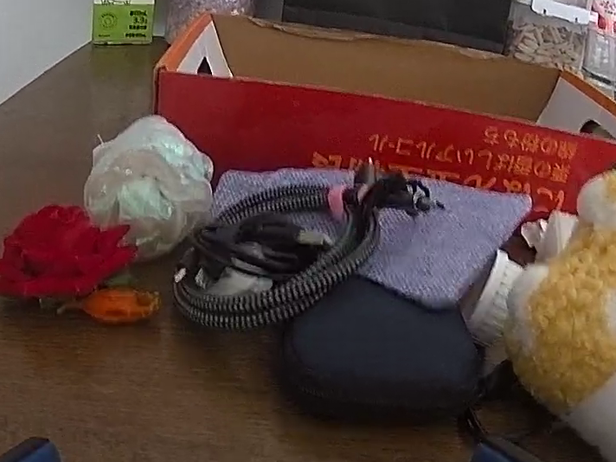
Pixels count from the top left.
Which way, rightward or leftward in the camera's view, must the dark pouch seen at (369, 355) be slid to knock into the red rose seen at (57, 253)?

leftward

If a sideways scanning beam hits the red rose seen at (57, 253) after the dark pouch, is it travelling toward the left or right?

left

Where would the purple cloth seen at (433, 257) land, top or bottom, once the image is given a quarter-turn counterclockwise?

top

